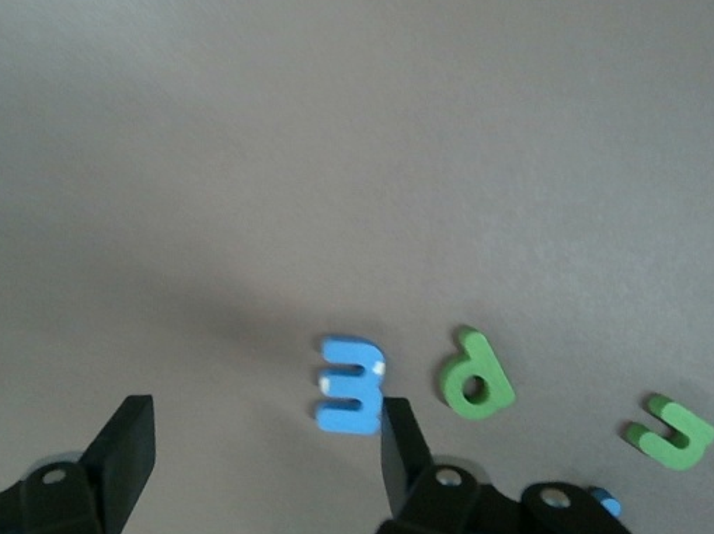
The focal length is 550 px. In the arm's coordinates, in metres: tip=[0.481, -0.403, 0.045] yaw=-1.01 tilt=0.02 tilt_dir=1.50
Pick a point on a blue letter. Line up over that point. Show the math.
Blue letter: at (349, 387)
Spot straight below the gripper: (276, 380)
Gap right in the image ≈ 0.029 m
Gap up in the image ≈ -0.001 m
Image right, in the arm's axes = (cos(yaw), sin(yaw)) = (cos(-1.01), sin(-1.01)) = (0.532, -0.847)
Image up, in the arm's axes = (-sin(yaw), cos(yaw)) = (0.847, 0.532)
Move = gap right × image right + gap up × image up = 0.029 × (0.532, -0.847) + (-0.001) × (0.847, 0.532) = (0.015, -0.025) m
Goal = tip + move = (0.481, -0.403) + (0.015, -0.025) = (0.496, -0.428) m
Length of the move = √(0.015² + (-0.025)²) = 0.029 m
Lined up already (within 0.02 m)? 0.029 ≥ 0.02, so no
